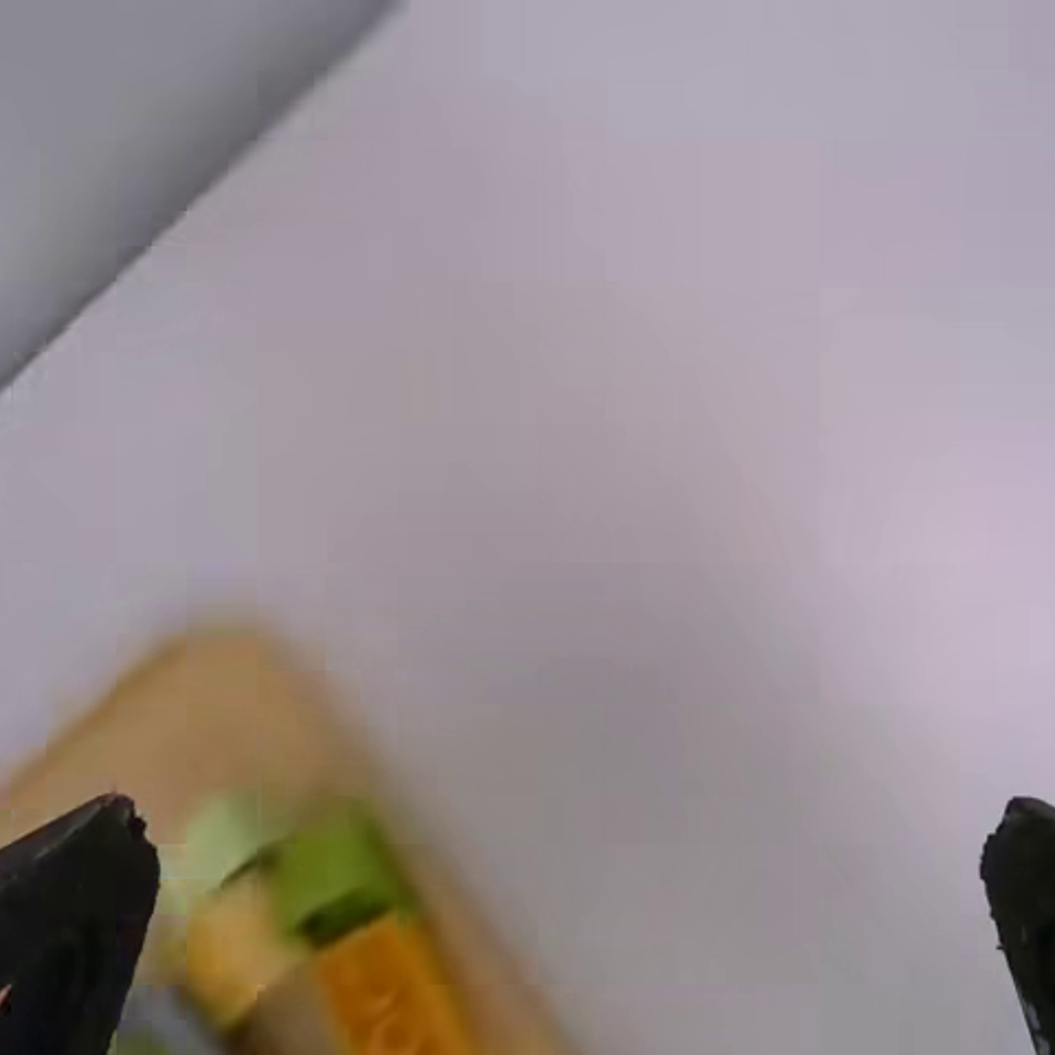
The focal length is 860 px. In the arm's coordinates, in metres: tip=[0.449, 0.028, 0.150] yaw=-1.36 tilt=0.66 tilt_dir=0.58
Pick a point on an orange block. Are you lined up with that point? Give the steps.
Orange block: pixel (394, 985)
Going straight down, the gripper lands at: (716, 735)
Gap right in the image ≈ -0.094 m
Gap up in the image ≈ -0.072 m
Image right, in the arm's axes = (cos(yaw), sin(yaw)) = (cos(-1.36), sin(-1.36)) = (0.209, -0.978)
Image up, in the arm's axes = (-sin(yaw), cos(yaw)) = (0.978, 0.209)
Move = gap right × image right + gap up × image up = -0.094 × (0.209, -0.978) + (-0.072) × (0.978, 0.209) = (-0.090, 0.077) m
New position = tip + move = (0.449, 0.028) + (-0.090, 0.077) = (0.359, 0.105) m
Length of the move = √((-0.090)² + 0.077²) = 0.118 m
Lined up (within 0.02 m)? 0.118 ≥ 0.02, so no
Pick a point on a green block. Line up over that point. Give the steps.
Green block: pixel (339, 869)
Going straight down, the gripper lands at: (716, 735)
Gap right in the image ≈ -0.112 m
Gap up in the image ≈ -0.039 m
Image right, in the arm's axes = (cos(yaw), sin(yaw)) = (cos(-1.36), sin(-1.36)) = (0.209, -0.978)
Image up, in the arm's axes = (-sin(yaw), cos(yaw)) = (0.978, 0.209)
Move = gap right × image right + gap up × image up = -0.112 × (0.209, -0.978) + (-0.039) × (0.978, 0.209) = (-0.062, 0.101) m
New position = tip + move = (0.449, 0.028) + (-0.062, 0.101) = (0.387, 0.129) m
Length of the move = √((-0.062)² + 0.101²) = 0.119 m
Lined up to begin with (within 0.02 m)? 0.119 ≥ 0.02, so no
